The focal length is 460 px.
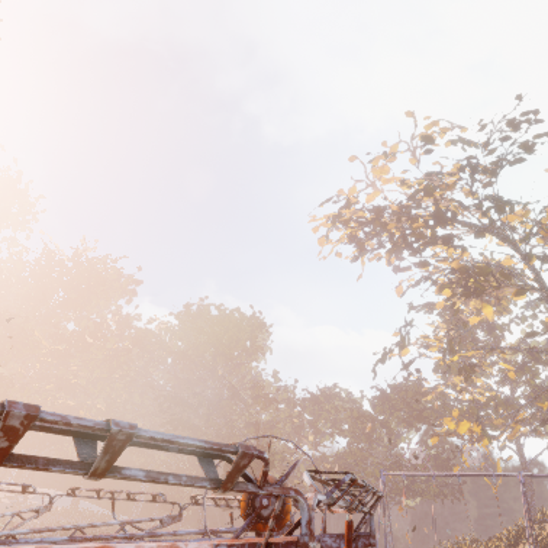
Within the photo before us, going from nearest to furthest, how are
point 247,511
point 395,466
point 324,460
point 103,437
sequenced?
point 103,437, point 247,511, point 395,466, point 324,460

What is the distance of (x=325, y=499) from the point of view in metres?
2.36

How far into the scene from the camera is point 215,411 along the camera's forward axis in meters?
59.4

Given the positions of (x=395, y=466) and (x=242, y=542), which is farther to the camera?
(x=395, y=466)

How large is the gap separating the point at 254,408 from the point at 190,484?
61.4 m

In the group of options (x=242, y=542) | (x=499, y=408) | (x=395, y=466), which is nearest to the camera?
(x=242, y=542)

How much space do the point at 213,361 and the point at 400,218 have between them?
3803 centimetres

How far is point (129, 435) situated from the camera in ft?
4.90

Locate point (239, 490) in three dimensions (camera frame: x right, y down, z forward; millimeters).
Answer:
(-124, 808, 1869)

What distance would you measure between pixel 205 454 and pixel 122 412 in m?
85.0

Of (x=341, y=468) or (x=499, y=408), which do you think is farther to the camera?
(x=341, y=468)

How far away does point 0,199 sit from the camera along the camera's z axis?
61.6 m

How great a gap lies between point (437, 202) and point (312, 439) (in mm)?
54170

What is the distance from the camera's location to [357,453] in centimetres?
6185

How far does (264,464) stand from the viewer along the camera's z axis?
1.88 m

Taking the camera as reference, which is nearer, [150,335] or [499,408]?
[499,408]

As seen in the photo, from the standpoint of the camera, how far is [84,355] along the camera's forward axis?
222 feet

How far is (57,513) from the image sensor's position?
73532 millimetres

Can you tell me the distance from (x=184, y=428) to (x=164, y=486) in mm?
15499

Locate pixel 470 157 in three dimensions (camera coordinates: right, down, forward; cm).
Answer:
(1017, -607, 2311)

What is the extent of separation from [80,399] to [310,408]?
108 ft

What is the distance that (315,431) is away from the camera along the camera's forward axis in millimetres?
67446

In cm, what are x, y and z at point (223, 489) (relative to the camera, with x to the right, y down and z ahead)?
(-18, 77, 180)
